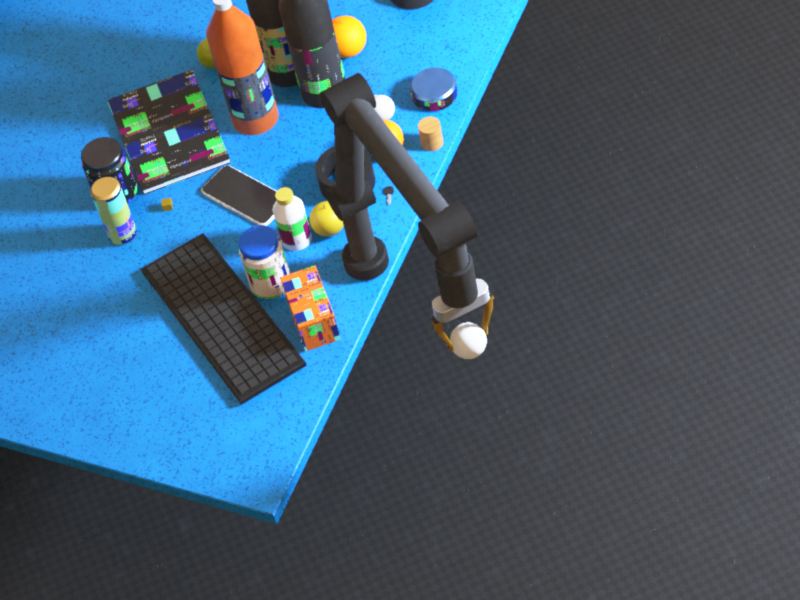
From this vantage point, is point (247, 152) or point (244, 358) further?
point (247, 152)

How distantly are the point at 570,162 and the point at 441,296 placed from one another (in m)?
1.558

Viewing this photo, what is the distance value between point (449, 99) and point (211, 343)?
656mm

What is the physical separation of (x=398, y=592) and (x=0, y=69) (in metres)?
1.278

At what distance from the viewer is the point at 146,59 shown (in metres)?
3.958

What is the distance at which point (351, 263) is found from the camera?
3.543m

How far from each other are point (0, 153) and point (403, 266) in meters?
0.998

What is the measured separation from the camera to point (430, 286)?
4435mm

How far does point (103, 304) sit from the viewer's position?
360.8 centimetres

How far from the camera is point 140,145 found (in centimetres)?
380.9

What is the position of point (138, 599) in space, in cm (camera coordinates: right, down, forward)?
(-51.7, 59.2, 406.5)

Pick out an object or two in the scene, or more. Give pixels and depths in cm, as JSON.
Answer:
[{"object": "jar", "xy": [263, 261], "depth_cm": 347.8}, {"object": "ball", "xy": [468, 340], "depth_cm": 316.3}]

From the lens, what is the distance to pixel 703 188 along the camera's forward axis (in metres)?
4.495

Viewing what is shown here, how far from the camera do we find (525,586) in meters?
3.966

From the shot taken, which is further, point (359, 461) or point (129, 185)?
point (359, 461)

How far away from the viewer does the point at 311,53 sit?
3.702 m

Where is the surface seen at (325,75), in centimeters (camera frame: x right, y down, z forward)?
(-13.6, -41.0, 375.3)

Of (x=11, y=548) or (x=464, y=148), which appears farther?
(x=464, y=148)
